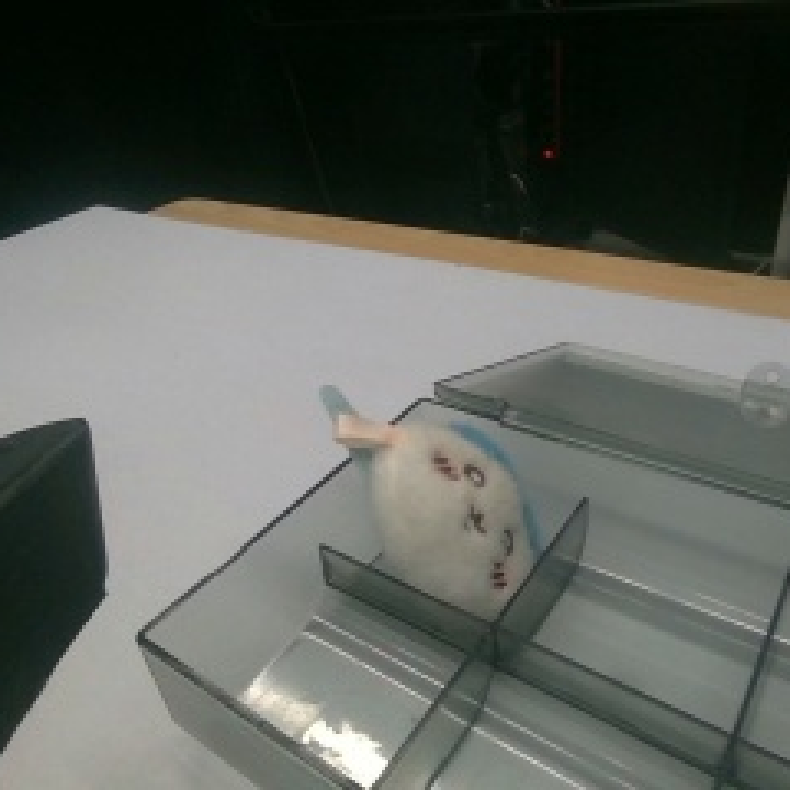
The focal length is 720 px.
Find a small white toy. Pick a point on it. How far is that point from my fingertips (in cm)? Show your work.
Where the fingertips would meet: at (427, 436), depth ≈ 11.2 cm
Small white toy: at (462, 544), depth ≈ 19.3 cm
Ahead = object depth - fingertip depth = 19.3 - 11.2 = 8.1 cm
Right of the fingertips ≈ 1.6 cm
Down from the fingertips ≈ 3.4 cm
Straight-line distance = √(ahead² + right² + down²) = √(8.1² + 1.6² + 3.4²) = 8.9 cm
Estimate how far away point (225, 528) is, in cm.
26.7
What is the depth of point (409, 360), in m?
0.36
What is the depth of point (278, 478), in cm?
29.1
